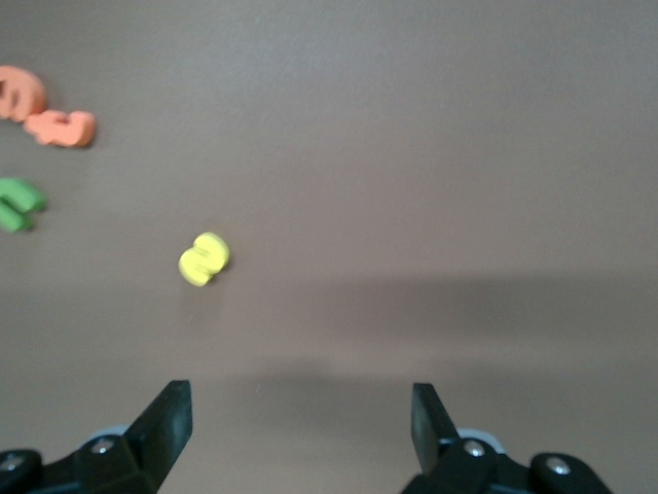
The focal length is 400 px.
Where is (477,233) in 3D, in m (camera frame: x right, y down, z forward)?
(0.073, -0.008, 0.199)

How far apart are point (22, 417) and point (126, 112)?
0.654 feet

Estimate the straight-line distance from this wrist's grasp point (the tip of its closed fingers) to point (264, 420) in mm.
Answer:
81

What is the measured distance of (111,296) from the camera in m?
0.224

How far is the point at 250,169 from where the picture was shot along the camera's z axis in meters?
0.203

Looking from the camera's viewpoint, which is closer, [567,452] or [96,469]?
[96,469]

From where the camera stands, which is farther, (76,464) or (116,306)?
(116,306)

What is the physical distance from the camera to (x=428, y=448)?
0.405 feet

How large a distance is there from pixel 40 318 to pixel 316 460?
18.2 cm

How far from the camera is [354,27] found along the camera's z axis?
0.186m

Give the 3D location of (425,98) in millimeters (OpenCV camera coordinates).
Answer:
(45, -72, 189)

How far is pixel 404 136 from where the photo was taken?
19.3cm

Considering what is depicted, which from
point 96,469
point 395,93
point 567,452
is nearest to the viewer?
point 96,469

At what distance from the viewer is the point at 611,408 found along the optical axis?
0.682ft

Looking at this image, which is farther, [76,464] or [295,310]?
[295,310]

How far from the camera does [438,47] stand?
185 mm

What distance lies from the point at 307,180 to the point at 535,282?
12.6 centimetres

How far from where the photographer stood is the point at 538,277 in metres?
0.199

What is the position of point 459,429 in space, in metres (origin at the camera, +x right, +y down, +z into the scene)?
(0.070, 0.099, 0.216)

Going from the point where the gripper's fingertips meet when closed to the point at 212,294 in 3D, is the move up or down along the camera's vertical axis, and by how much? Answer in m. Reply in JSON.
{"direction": "up", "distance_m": 0.034}

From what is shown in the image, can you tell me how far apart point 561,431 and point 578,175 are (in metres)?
0.136

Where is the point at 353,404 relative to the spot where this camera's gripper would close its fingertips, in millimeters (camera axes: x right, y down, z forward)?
(23, 28, 58)

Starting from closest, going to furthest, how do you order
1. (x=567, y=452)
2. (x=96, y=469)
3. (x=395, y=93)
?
1. (x=96, y=469)
2. (x=395, y=93)
3. (x=567, y=452)

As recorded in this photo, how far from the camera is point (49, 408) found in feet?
0.794

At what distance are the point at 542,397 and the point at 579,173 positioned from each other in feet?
0.386

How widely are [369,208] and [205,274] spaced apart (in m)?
0.092

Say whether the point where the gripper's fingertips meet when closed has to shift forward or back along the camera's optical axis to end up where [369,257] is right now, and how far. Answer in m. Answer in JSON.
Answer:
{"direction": "forward", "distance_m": 0.042}
